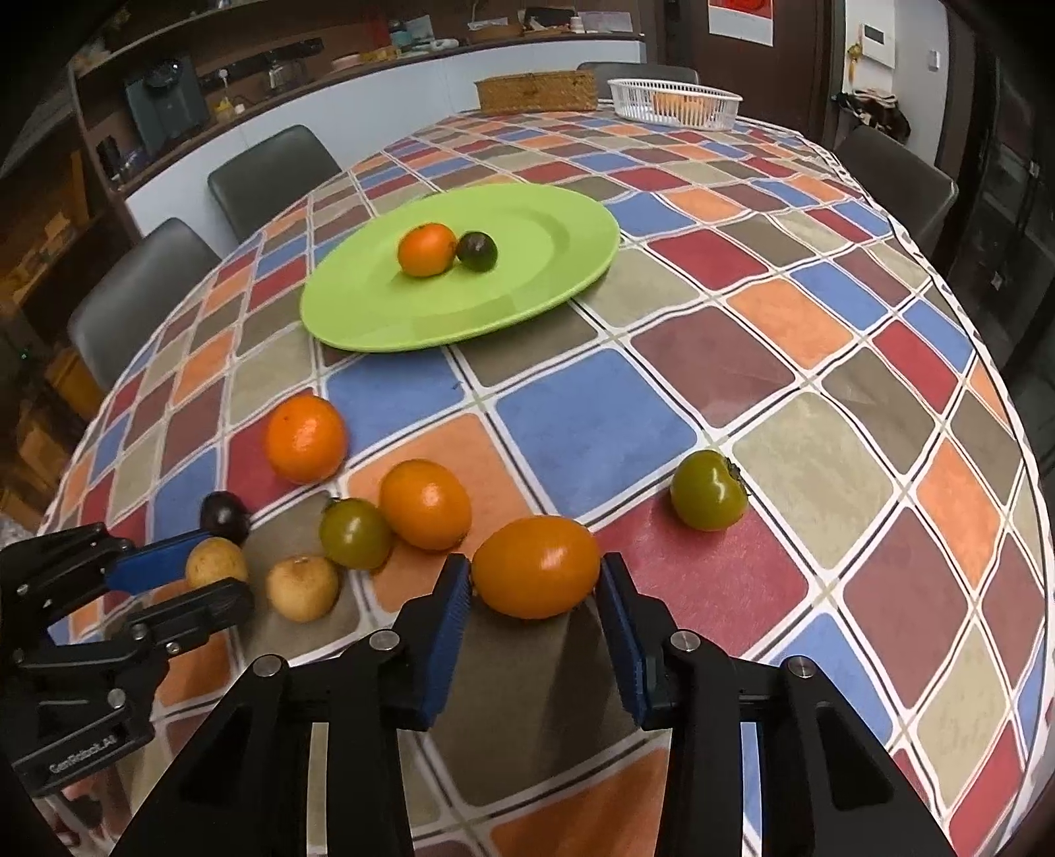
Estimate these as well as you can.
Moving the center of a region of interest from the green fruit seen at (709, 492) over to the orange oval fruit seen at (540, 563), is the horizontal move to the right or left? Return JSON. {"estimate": "left"}
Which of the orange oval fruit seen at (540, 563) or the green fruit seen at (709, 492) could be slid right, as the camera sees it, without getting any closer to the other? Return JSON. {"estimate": "the green fruit"}
